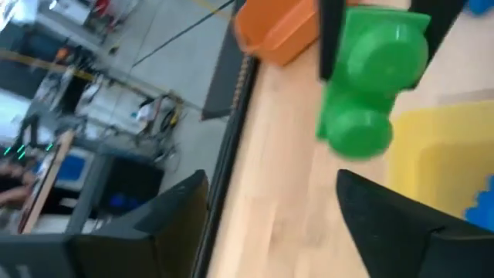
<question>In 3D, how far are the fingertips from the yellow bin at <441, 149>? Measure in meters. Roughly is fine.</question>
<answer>That's about 0.23 meters.</answer>
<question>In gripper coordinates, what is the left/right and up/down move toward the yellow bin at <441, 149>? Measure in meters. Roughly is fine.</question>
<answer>It's 0.18 meters right and 0.04 meters down in the gripper's frame.</answer>
